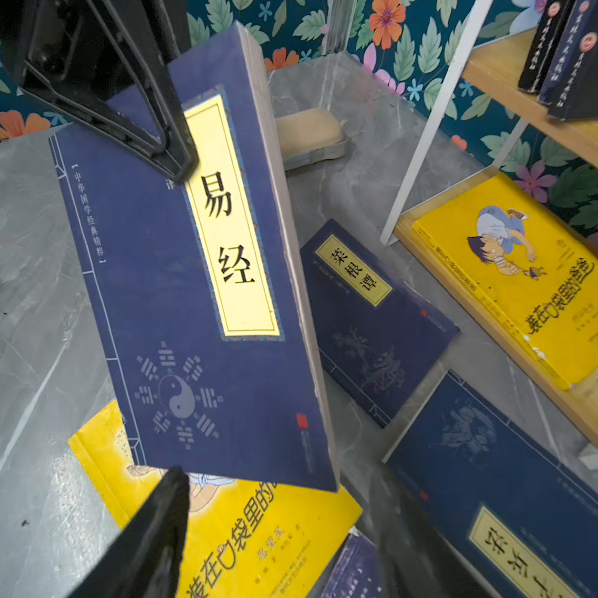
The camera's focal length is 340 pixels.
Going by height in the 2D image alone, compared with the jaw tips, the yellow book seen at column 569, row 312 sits higher.
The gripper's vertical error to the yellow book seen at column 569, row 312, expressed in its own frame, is 8.6 cm down.
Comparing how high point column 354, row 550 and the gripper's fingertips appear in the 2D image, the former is lower.
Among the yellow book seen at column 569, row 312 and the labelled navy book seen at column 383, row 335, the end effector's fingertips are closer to the labelled navy book.
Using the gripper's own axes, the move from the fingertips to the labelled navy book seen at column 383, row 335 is 11.9 cm to the right, 11.3 cm down and 23.4 cm forward.
